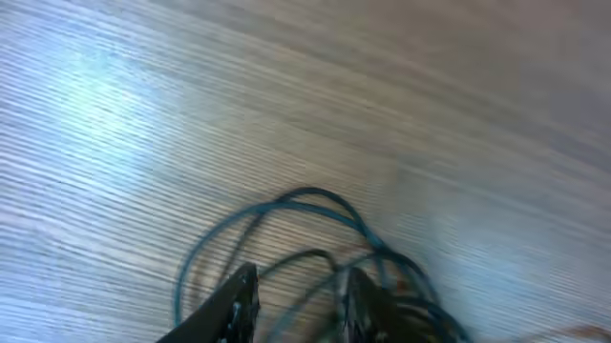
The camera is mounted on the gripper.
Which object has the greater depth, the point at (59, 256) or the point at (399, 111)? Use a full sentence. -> Of the two, the point at (59, 256) and the point at (399, 111), the farther is the point at (399, 111).
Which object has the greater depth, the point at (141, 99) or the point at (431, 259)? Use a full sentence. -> Of the two, the point at (141, 99) and the point at (431, 259), the farther is the point at (431, 259).
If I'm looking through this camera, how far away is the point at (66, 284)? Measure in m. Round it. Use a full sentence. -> The estimated depth of the point at (66, 284) from the camera is 0.15 meters.
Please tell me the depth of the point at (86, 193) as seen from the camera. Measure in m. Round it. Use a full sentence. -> From the viewpoint of this photo, the point at (86, 193) is 0.15 meters away.
